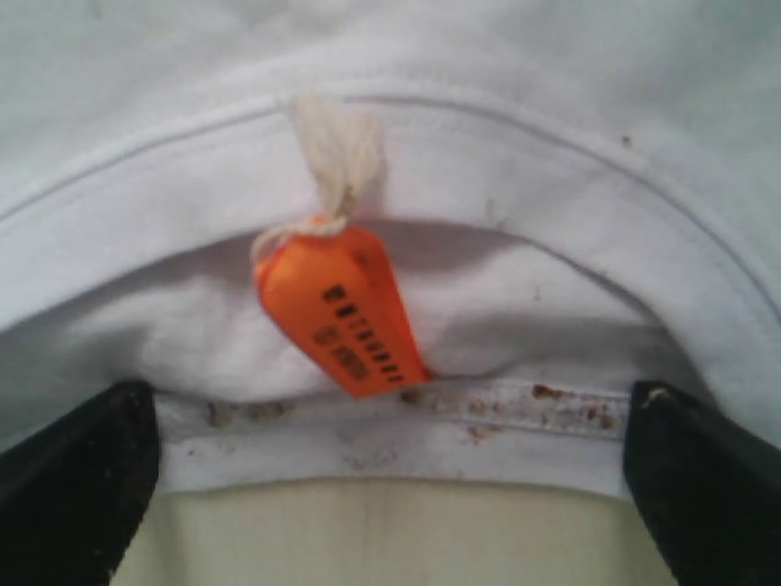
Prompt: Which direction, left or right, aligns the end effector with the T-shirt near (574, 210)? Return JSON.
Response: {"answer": "right"}

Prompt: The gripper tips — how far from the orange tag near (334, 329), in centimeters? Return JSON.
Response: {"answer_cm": 3.7}

